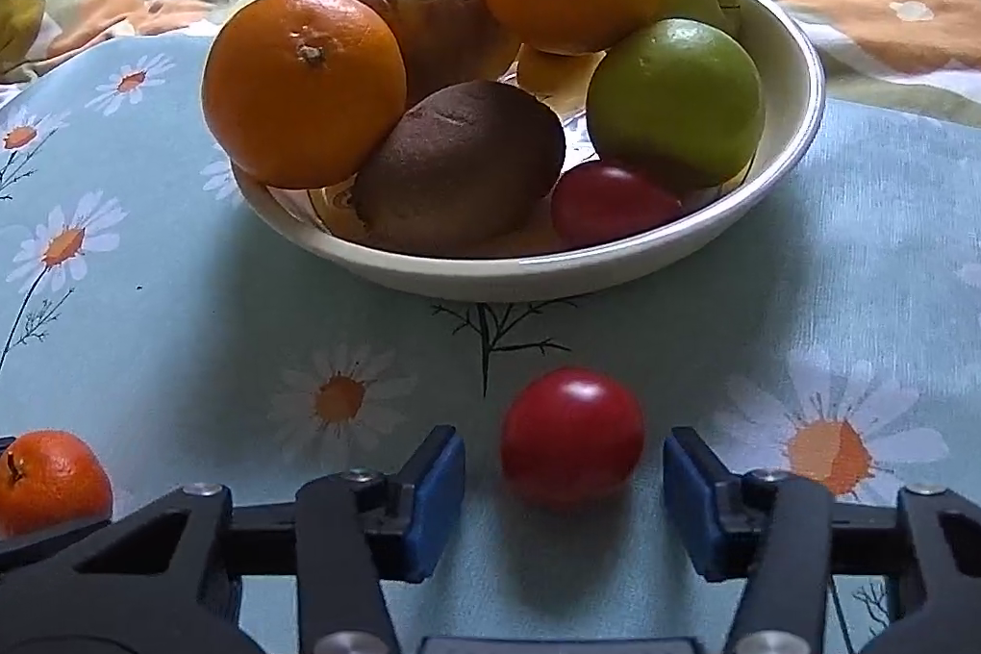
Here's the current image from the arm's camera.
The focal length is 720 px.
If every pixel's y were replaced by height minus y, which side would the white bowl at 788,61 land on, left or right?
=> right
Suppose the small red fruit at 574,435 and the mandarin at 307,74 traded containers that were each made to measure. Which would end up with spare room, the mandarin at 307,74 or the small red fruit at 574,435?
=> the small red fruit
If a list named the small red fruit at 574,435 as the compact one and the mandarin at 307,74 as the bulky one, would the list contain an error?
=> no
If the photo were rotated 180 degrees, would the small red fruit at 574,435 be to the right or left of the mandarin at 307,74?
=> left
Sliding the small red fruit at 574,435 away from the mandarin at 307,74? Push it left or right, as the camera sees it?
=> right
